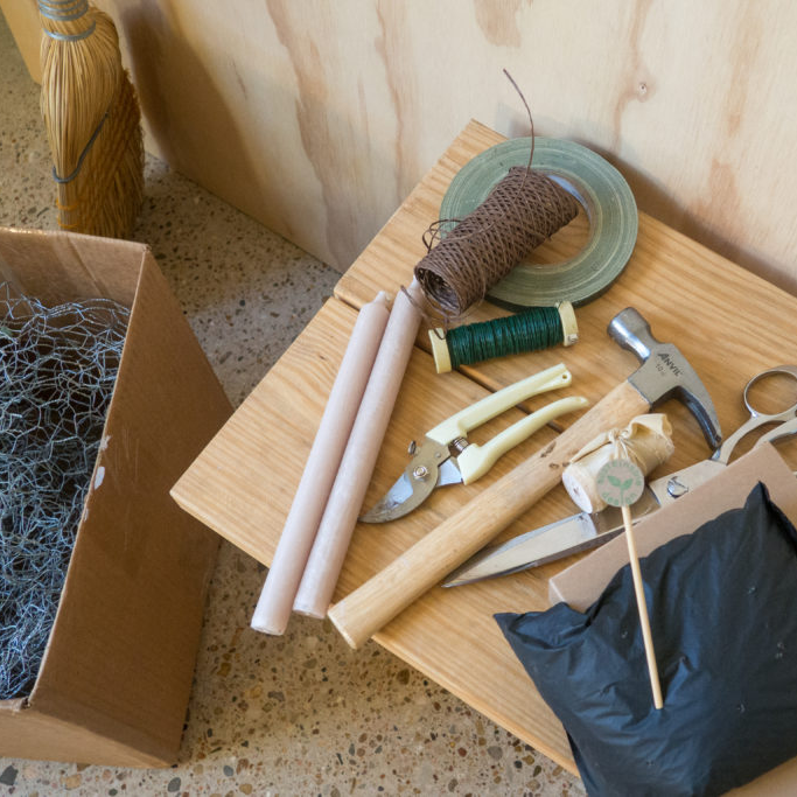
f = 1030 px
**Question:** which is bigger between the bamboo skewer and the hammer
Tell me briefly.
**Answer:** In real life, the hammer.

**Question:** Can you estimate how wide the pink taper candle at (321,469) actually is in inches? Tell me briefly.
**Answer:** Something like 0.8 inches.

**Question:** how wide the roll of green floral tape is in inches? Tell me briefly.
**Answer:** It measures about 5.6 inches.

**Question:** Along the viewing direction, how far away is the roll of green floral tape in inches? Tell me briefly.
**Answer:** I'd say 32.5 inches.

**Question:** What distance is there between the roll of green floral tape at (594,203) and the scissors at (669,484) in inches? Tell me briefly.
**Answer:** It's about 9.7 inches.

